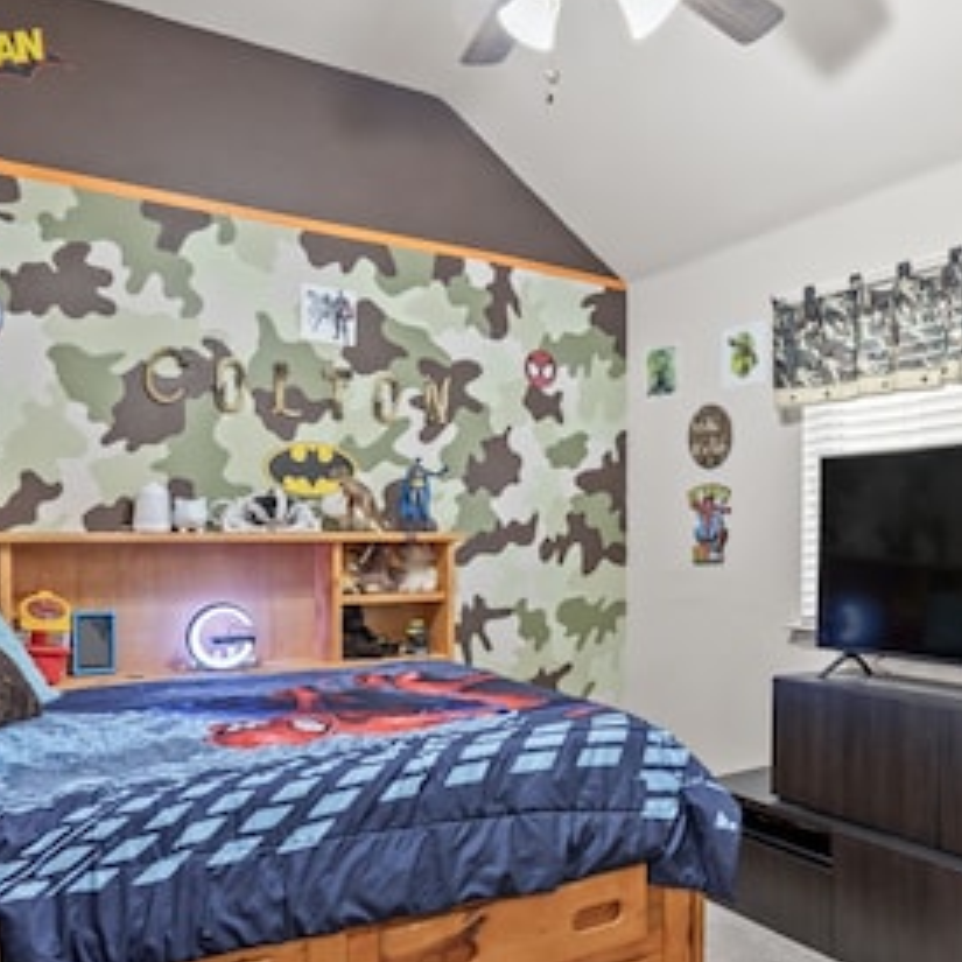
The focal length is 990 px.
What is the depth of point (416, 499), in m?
4.016
